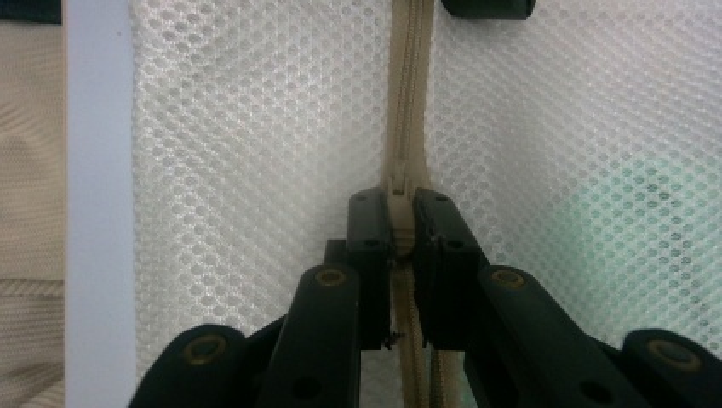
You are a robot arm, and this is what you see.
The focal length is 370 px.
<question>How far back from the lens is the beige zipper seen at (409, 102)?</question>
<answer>4 inches.</answer>
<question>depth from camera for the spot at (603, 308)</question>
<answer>5 inches.</answer>
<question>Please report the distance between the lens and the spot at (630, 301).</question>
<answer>5 inches.</answer>
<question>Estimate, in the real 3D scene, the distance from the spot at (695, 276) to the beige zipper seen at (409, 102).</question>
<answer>4 inches.</answer>
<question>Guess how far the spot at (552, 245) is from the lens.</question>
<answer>5 inches.</answer>
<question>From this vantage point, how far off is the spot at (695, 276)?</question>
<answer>5 inches.</answer>
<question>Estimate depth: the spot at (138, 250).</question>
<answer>4 inches.</answer>
